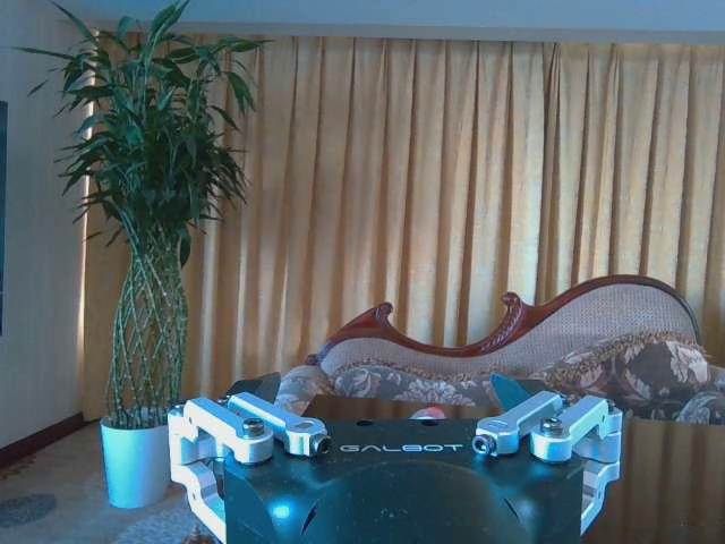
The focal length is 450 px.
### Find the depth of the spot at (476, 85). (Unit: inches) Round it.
Close to 99 in.

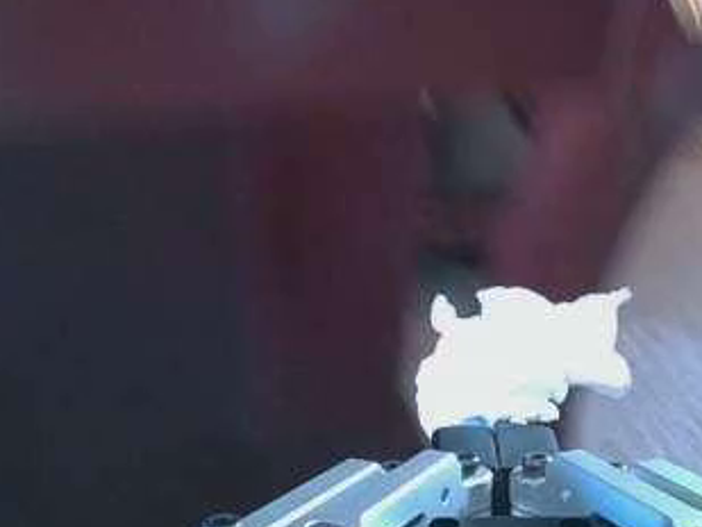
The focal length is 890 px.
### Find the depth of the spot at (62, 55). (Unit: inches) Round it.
Close to 12 in.

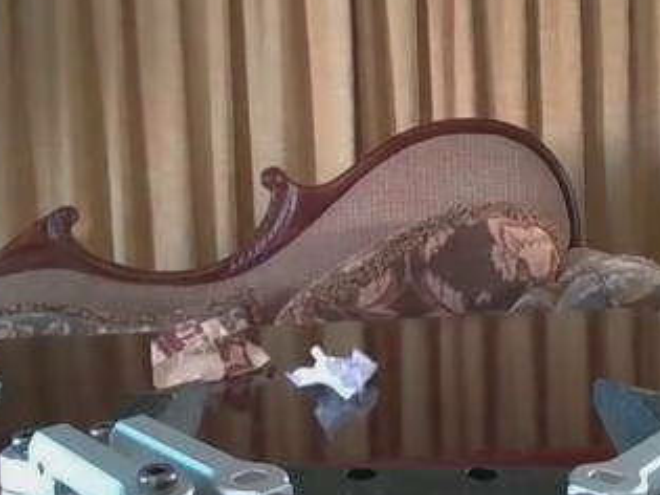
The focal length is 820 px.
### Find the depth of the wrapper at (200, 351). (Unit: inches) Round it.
Close to 33 in.

